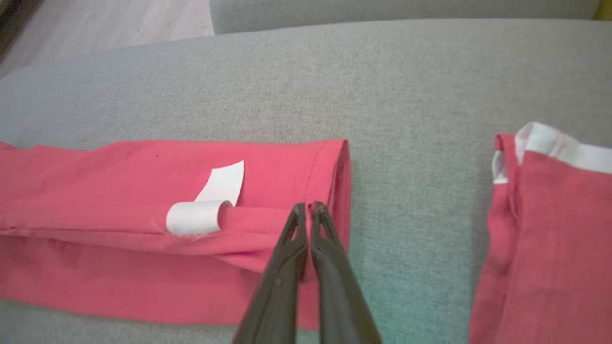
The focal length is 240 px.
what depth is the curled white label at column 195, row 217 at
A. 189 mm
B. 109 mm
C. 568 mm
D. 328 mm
B
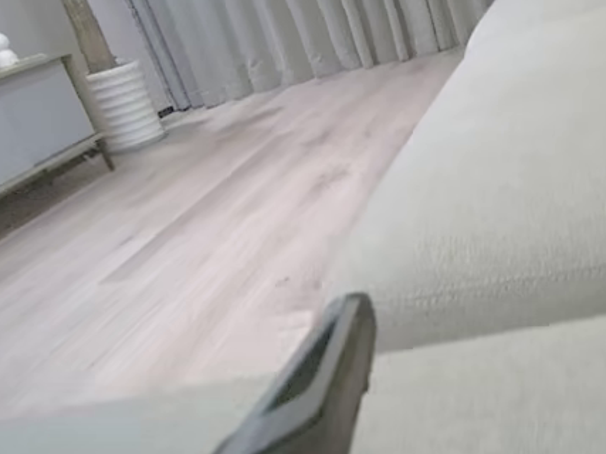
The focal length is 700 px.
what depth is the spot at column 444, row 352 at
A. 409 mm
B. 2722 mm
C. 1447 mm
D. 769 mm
A
